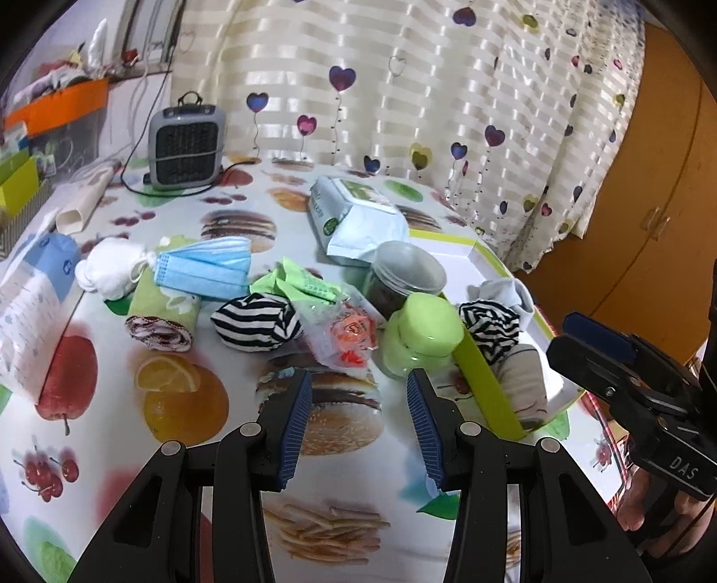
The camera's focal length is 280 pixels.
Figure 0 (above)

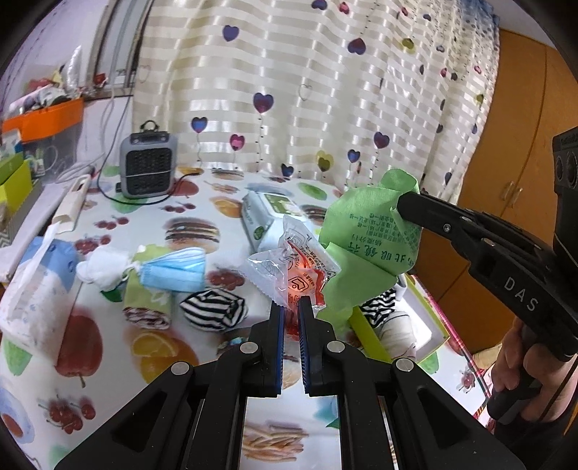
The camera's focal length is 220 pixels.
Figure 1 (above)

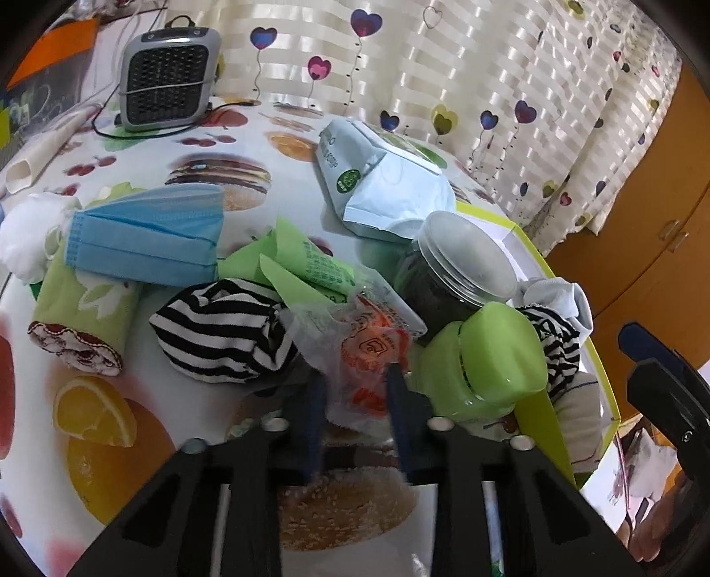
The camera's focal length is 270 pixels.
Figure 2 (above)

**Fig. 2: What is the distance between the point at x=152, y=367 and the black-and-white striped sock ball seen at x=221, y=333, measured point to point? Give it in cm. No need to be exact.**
4 cm.

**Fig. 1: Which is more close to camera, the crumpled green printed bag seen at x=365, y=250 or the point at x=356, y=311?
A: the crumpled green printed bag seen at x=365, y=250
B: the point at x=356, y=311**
A

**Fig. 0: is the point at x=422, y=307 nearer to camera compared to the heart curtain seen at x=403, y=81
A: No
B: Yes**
B

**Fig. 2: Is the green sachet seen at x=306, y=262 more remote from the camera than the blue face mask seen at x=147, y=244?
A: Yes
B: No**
A

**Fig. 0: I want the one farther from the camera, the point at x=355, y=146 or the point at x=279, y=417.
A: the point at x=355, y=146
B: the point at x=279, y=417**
A

